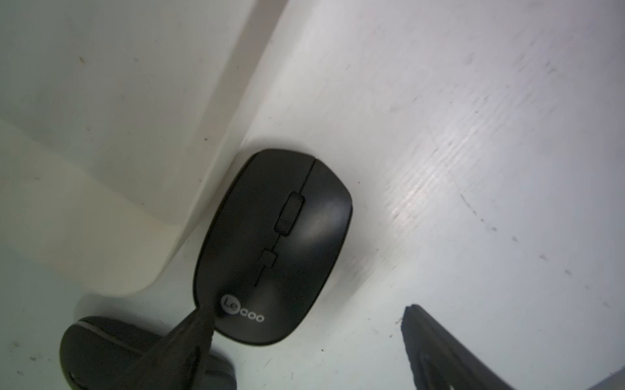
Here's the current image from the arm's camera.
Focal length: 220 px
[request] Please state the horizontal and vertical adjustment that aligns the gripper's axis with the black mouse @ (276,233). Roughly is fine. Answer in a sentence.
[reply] The alignment correction needed for the black mouse @ (276,233) in the gripper frame is 1 cm left and 3 cm up.
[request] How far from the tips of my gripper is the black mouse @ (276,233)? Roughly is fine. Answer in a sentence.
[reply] The black mouse @ (276,233) is located 4 cm from the end effector's fingertips.
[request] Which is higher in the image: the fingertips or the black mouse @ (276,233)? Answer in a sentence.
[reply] The black mouse @ (276,233) is higher in the image.
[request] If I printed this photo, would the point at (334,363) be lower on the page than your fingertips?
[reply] Yes.
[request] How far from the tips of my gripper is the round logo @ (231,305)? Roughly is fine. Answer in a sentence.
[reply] The round logo @ (231,305) is located 4 cm from the end effector's fingertips.
